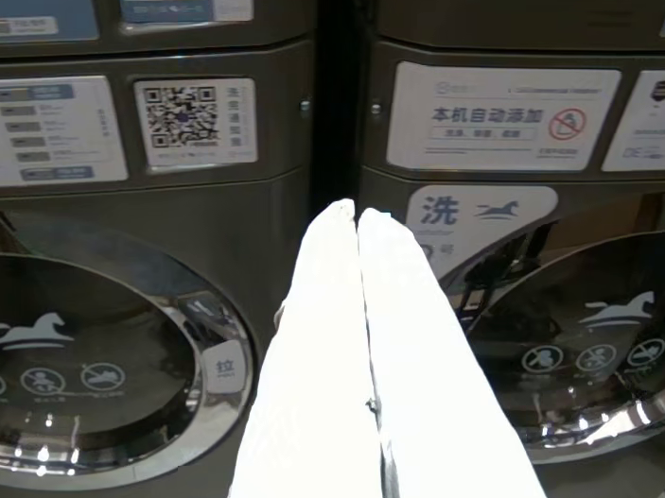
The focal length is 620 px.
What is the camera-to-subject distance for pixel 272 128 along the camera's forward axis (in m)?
0.57

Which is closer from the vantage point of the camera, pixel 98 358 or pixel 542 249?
pixel 542 249

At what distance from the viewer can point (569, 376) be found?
88.7cm

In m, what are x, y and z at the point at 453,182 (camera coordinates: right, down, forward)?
(0.118, -0.065, 0.622)

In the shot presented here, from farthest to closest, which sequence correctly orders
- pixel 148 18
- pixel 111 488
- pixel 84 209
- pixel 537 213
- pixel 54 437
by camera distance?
pixel 111 488, pixel 54 437, pixel 537 213, pixel 84 209, pixel 148 18

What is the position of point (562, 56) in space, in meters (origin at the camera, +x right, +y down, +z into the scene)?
(0.192, -0.162, 0.536)

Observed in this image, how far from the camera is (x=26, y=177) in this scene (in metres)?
0.55

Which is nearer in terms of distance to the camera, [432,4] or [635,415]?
[432,4]

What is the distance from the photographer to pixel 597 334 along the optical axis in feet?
2.73

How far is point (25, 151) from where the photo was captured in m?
0.54

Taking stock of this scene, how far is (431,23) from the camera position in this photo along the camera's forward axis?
51.2 centimetres

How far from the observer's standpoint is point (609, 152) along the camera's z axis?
607 mm

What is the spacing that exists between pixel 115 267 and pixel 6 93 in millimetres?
219

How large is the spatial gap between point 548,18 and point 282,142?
0.25 meters

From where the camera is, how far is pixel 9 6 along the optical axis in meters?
0.45

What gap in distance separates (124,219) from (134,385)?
29.2 centimetres

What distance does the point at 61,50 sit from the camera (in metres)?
0.48

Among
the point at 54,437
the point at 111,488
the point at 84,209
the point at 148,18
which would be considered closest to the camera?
the point at 148,18

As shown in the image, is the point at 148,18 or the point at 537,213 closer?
the point at 148,18

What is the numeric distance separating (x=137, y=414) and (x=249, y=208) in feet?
1.31

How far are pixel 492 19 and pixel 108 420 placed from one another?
2.302 ft

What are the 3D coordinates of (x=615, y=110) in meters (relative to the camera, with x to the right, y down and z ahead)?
(0.253, -0.125, 0.576)

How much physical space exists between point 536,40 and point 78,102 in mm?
383
